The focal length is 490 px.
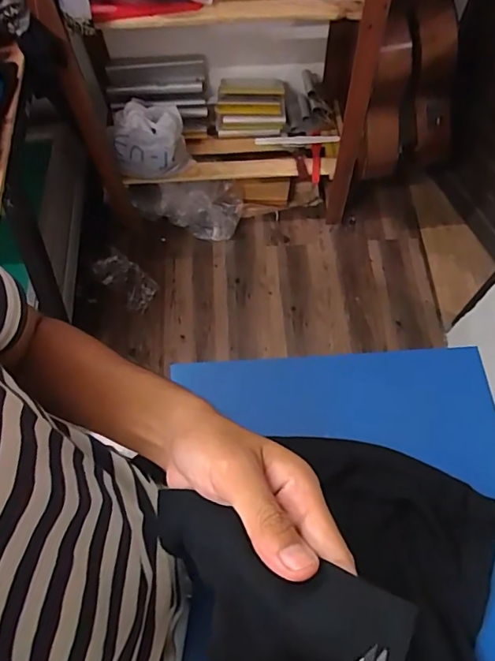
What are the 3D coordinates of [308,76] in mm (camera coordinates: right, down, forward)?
(203, -844, 1644)

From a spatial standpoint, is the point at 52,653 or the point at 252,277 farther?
the point at 252,277

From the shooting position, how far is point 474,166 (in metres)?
1.66

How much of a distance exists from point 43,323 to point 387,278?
4.934 feet

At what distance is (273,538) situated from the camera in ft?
0.72

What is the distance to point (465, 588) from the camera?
614 millimetres

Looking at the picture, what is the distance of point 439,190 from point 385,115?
1.713ft

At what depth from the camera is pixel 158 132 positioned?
4.908 ft

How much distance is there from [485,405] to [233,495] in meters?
0.64

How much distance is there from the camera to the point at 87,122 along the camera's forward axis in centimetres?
141.3

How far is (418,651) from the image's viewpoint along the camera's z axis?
573 mm

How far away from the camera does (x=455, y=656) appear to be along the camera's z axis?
1.896 ft

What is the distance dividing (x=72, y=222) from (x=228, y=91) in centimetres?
69.7

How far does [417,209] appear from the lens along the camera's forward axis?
187.8cm

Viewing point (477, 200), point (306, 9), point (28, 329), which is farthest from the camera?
point (477, 200)

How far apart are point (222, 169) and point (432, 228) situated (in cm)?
84.8

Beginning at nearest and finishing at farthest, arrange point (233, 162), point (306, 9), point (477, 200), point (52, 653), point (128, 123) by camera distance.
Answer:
point (52, 653), point (306, 9), point (128, 123), point (233, 162), point (477, 200)

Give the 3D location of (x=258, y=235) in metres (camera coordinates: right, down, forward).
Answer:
(0.043, -0.358, 1.860)

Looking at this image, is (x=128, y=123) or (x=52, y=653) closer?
(x=52, y=653)

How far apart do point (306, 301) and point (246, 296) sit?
21.2cm

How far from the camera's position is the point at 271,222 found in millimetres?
1880

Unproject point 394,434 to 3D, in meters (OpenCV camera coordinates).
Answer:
(0.236, 0.166, 0.792)
